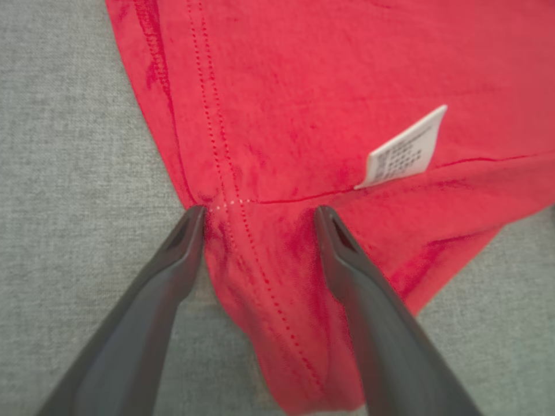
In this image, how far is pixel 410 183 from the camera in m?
0.117

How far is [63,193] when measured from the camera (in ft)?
0.299

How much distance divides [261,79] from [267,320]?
9.4 cm

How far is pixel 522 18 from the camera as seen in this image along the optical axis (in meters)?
0.144

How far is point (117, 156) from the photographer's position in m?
0.098

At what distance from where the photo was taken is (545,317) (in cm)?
12.6

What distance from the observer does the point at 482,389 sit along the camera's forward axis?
0.372 ft

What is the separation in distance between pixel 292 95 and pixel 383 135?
0.041m

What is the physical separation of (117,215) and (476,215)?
0.142m

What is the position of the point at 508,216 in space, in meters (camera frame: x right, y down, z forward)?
(0.099, 0.004, 0.127)

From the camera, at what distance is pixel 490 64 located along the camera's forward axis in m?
0.136

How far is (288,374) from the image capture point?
0.313ft

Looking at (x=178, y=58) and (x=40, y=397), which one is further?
(x=178, y=58)

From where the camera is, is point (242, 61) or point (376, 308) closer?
point (376, 308)

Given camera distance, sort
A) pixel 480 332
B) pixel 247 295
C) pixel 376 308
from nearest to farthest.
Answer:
pixel 376 308, pixel 247 295, pixel 480 332

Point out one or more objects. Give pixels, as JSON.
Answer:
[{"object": "white label", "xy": [405, 152]}]

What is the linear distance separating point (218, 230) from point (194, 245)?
18 millimetres

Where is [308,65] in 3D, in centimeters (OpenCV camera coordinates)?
(1.3, -6.1, 12.0)
